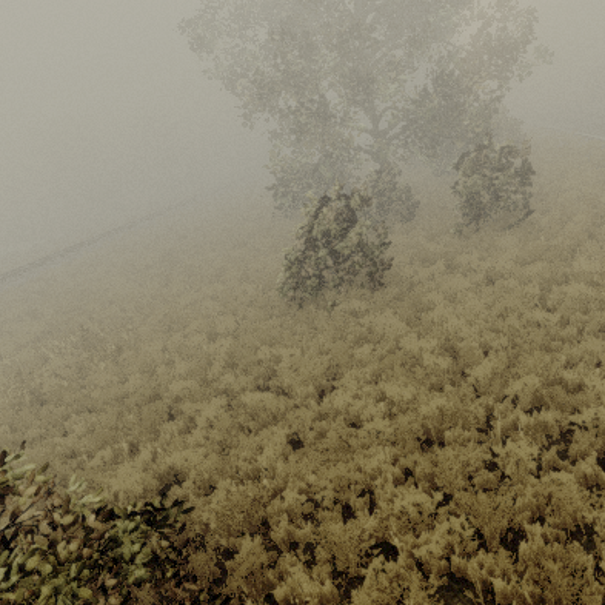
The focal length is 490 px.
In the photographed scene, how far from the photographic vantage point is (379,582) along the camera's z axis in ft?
17.0

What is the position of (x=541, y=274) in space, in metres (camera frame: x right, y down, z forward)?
(5.78, -0.66, 11.39)

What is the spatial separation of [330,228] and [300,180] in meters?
10.3

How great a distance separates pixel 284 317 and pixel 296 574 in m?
8.67

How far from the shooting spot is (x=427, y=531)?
559 centimetres

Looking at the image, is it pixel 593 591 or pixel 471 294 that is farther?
pixel 471 294

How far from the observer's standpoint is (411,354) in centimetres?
982

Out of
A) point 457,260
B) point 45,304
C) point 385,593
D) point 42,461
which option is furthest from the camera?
point 45,304

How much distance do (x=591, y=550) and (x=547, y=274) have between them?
7560 millimetres

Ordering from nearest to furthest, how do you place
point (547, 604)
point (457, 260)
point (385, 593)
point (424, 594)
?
point (547, 604) < point (424, 594) < point (385, 593) < point (457, 260)

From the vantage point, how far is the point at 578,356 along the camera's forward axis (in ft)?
26.6

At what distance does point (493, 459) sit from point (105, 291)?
68.6 ft

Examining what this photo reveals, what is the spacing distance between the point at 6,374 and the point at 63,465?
7.63 metres

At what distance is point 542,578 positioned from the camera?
468cm

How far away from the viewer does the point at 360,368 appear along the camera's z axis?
9.83 metres

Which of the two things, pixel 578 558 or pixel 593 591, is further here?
pixel 578 558

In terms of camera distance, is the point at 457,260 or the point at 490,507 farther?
the point at 457,260

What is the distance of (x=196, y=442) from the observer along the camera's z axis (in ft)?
29.0

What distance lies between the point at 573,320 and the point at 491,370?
8.53 ft

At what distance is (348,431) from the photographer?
7559 millimetres

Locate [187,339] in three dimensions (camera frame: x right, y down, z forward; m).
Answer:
(-3.29, 1.10, 14.71)
